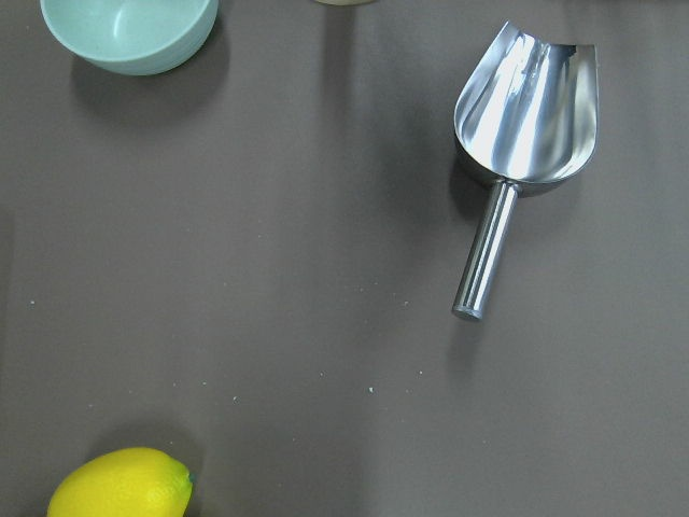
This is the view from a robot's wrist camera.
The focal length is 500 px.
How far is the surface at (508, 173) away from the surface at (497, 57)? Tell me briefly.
Estimated: 9.2cm.
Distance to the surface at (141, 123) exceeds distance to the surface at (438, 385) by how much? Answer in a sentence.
My estimate is 5.7cm.
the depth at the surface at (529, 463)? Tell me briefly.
33.3cm, roughly.
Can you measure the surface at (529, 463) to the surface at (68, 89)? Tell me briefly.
Roughly 45.8cm in a straight line.
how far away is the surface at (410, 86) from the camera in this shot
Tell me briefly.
Close to 39.5cm.
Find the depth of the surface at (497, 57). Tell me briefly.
Around 36.7cm.
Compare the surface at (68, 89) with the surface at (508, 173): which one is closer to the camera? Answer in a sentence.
The surface at (508, 173) is closest.
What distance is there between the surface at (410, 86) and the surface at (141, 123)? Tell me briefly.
Around 21.9cm, point to point.
